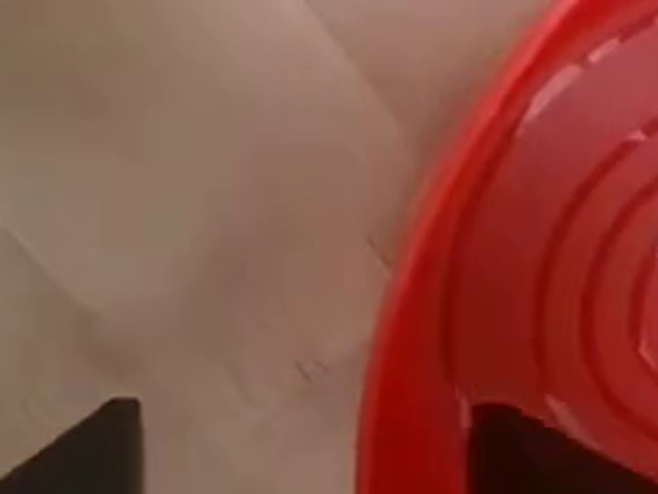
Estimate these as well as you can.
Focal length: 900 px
Q: How far away does the spot at column 93, row 140 sit from the point where this was shot (mm)?
A: 127
Q: What's the extra depth of the spot at column 342, row 409 beyond the spot at column 117, row 412 (mm)?
A: 43
Q: From this vantage point, how far off is the spot at column 495, row 179 (mm)?
A: 116
Q: How much distance separates the camera from the spot at column 490, row 226 (mm)?
A: 117
Q: The spot at column 192, row 276 closer than 60 mm to the lens? (Y/N)
A: N
Q: So how far away from us is the spot at column 6, row 362 in this picture (mm)?
A: 131
